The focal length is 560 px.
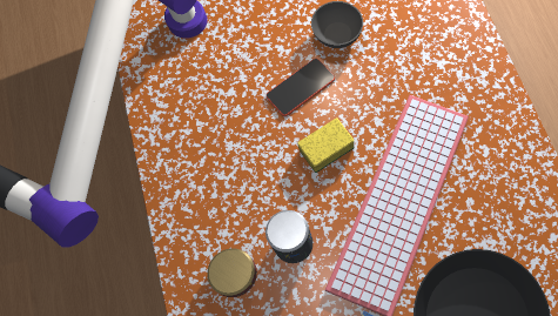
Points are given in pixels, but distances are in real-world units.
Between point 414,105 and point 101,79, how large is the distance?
23.12 inches

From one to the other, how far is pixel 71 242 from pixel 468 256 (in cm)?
65.1

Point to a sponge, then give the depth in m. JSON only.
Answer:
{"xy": [325, 145], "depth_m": 1.091}

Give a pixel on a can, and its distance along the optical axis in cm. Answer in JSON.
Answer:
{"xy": [289, 236], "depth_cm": 96.1}

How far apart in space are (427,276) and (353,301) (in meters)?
0.14

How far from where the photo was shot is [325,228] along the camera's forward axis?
107.0cm

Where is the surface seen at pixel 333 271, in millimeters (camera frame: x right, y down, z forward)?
(100, 210, 1025)

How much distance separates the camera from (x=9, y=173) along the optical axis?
87.0 cm

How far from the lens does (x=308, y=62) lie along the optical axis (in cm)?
120.0

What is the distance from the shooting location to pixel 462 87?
1140mm

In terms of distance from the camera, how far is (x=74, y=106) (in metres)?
0.86

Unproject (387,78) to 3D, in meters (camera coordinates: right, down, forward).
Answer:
(0.230, -0.170, 1.171)

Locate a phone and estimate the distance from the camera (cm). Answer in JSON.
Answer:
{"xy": [300, 87], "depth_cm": 118.0}

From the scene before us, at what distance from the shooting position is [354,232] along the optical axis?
41.15 inches

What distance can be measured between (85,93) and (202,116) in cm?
35.3

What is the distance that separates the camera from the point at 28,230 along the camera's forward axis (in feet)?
6.38

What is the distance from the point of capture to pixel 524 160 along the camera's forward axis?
1063 mm
